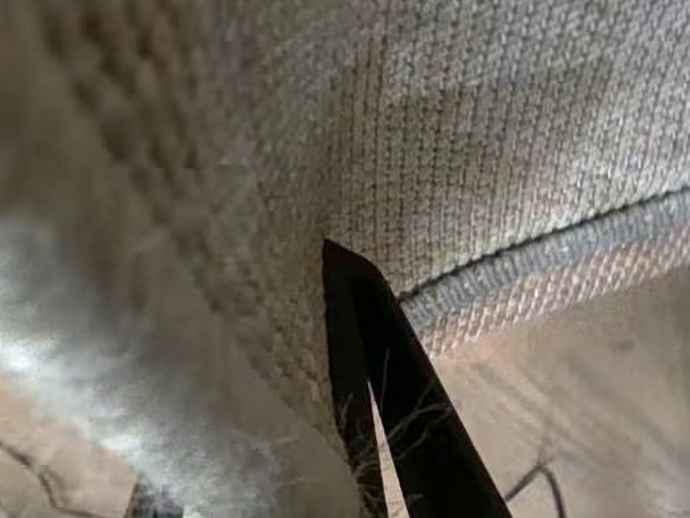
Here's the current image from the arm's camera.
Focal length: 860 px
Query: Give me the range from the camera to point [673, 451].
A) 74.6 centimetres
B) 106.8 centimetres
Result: A
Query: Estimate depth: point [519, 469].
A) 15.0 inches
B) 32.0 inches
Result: B
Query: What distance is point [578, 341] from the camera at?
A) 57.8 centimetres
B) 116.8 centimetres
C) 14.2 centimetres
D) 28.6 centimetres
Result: A
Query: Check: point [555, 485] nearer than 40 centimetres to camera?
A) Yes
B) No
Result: B
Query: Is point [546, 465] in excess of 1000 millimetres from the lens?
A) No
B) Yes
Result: A
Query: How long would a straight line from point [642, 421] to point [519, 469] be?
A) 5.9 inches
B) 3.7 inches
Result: A
